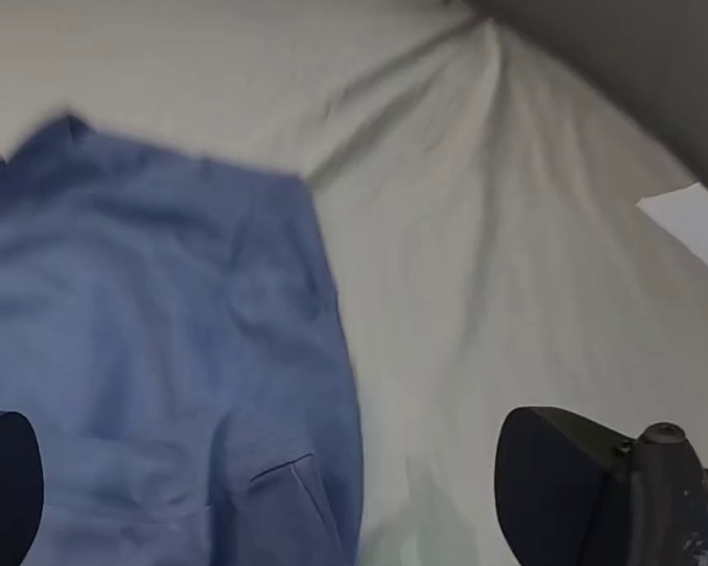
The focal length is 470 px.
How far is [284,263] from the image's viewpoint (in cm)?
24.8

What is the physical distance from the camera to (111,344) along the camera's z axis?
0.677 feet

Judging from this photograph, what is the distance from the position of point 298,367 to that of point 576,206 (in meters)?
0.293

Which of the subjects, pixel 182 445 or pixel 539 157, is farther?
pixel 539 157

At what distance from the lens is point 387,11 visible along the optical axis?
0.732 metres

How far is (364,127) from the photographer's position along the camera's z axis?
0.401 metres

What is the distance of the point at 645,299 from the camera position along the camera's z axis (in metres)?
0.314

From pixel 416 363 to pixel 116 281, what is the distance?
0.163m

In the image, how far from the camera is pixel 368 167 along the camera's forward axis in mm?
357

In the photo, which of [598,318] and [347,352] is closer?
[347,352]

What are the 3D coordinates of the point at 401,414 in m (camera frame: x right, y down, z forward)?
(0.024, 0.063, 0.221)

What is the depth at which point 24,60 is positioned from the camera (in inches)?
15.06

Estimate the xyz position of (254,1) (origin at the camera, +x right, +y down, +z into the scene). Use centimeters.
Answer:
(-15.1, -45.3, 65.0)

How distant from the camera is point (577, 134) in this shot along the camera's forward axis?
49.5cm

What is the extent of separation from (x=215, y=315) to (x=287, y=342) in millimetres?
42

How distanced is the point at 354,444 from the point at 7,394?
0.161m

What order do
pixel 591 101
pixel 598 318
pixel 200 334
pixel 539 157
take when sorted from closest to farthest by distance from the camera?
pixel 200 334, pixel 598 318, pixel 539 157, pixel 591 101

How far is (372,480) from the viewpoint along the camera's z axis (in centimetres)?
19.6

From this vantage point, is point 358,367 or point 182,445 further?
point 358,367

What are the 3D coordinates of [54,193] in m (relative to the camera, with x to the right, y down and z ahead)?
(-0.188, -0.051, 0.251)

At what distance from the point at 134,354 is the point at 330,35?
52.4 centimetres

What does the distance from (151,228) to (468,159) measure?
27.4 cm

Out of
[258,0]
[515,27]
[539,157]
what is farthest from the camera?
[515,27]
